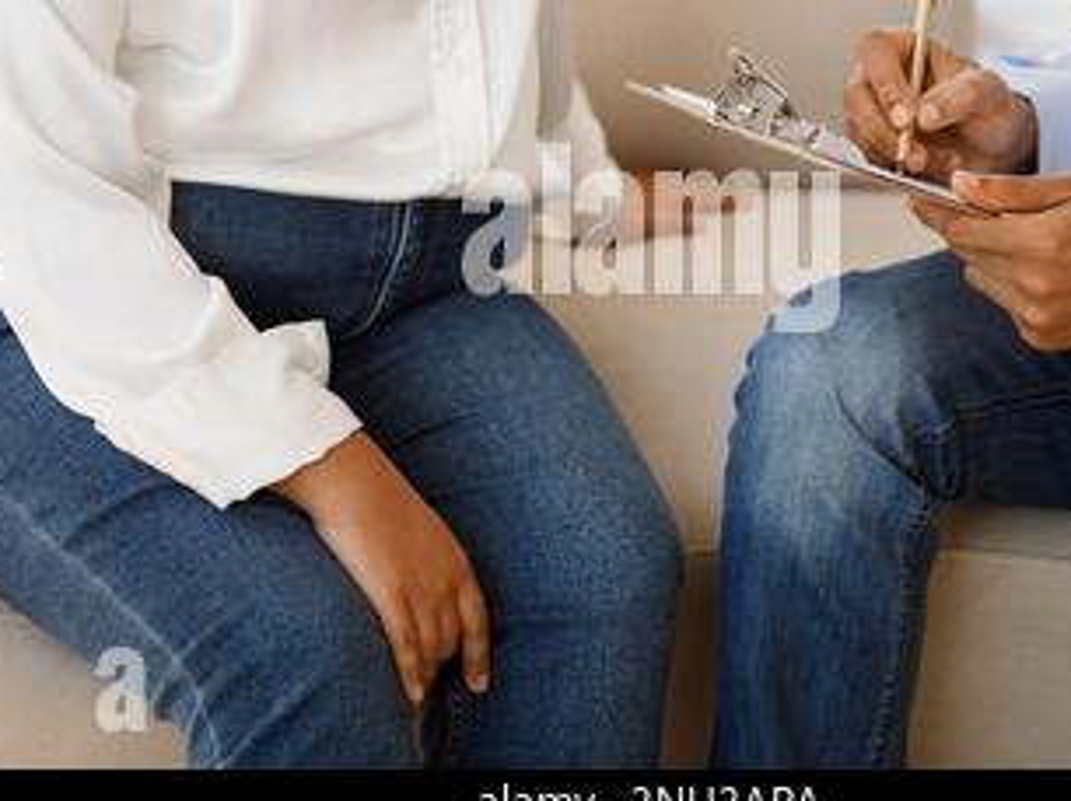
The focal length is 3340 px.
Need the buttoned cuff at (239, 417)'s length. 0.5ft
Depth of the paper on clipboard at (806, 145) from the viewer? 7.4ft
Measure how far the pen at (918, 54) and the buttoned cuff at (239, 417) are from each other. 1.9ft
